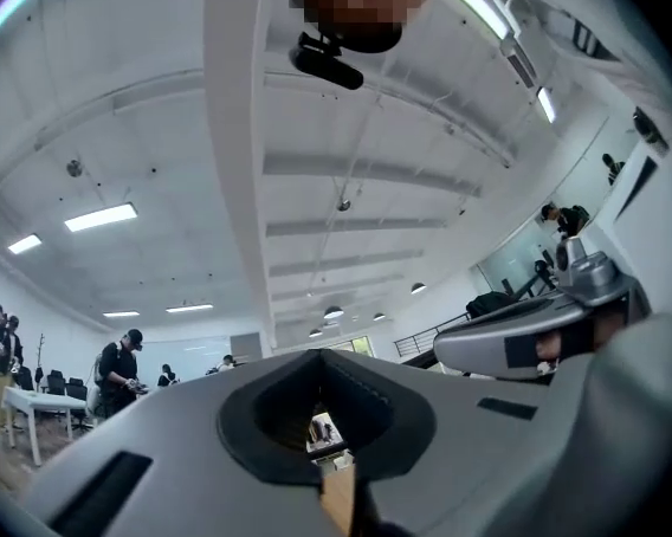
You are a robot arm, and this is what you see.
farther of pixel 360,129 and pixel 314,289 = Pixel 314,289.
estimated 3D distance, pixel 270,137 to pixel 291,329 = 7.37 meters.
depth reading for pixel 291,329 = 7.65 meters.
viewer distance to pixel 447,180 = 3.68 meters.
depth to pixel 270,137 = 1.92 meters.
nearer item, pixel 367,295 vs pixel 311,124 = Pixel 311,124.
